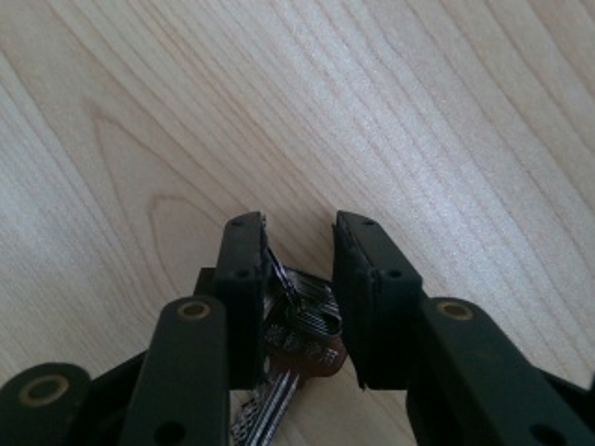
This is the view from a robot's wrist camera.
Which is nearest the camera out of point [168, 329] and point [551, 246]?
Answer:
Point [168, 329].
Depth to point [170, 116], please. Measure in cm.
Answer:
10.9 cm.
Compute the depth of point [43, 272] in camera coordinates. Measure in cm.
Answer:
11.2 cm.
the camera and point [365, 305] more than 10 cm apart? (yes/no)
Answer:
No.
How far would I have to move to get from point [168, 329] to point [43, 272] in a straight line? Measure in cm.
Answer:
7.3 cm.
How far does point [90, 352] lie from the point of view of this shot? Measure in cm.
Answer:
11.5 cm.
How far are point [382, 131] and point [170, 116] from each other? Measure in cm.
Answer:
5.8 cm.
